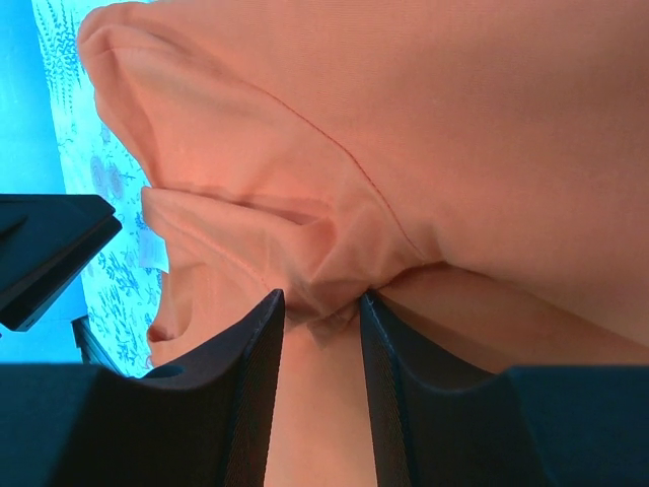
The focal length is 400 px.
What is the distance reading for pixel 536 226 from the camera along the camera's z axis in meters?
0.098

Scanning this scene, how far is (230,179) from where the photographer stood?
7.17 inches

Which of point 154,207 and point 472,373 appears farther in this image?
point 154,207

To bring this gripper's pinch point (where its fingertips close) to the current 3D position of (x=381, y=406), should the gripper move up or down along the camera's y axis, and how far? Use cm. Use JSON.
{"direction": "down", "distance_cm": 1.7}

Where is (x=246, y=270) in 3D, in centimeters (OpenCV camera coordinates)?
(-3.5, 1.0, 18.1)

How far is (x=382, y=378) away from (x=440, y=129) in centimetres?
6.9

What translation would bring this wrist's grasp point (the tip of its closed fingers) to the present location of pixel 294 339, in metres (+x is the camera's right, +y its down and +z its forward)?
(-0.013, 0.023, 0.035)

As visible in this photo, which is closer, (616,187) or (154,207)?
(616,187)

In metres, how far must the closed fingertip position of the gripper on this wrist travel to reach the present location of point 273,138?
0.064

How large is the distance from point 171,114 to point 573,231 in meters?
0.183

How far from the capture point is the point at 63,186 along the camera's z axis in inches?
18.58

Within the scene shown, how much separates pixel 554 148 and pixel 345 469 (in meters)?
0.165

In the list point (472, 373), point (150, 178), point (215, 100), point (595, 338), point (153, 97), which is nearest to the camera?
point (472, 373)

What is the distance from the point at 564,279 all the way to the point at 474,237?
24 millimetres

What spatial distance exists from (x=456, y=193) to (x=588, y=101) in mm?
36

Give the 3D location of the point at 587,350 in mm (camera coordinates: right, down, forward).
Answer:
(68, 27, 102)

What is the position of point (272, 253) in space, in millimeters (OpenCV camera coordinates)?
(-21, 2, 161)

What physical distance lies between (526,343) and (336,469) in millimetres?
123

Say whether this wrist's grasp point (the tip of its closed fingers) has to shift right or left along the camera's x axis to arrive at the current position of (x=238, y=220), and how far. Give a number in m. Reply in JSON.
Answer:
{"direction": "left", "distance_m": 0.035}

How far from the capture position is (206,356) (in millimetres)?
86

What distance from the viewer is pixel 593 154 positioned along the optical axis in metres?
0.091

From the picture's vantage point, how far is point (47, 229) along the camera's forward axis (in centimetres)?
18.6

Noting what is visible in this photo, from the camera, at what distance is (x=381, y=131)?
123 mm

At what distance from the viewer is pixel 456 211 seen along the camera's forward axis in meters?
0.109

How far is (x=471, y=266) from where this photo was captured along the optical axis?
0.367ft

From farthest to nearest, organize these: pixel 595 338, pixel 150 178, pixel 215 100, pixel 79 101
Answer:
pixel 79 101 → pixel 150 178 → pixel 215 100 → pixel 595 338

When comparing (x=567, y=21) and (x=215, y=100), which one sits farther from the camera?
(x=215, y=100)
